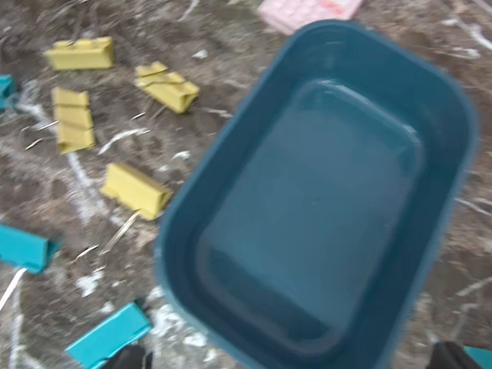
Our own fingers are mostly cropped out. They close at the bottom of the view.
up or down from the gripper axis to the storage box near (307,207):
down
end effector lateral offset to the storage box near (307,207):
1.8cm to the right
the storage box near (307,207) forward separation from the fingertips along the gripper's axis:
18.4cm
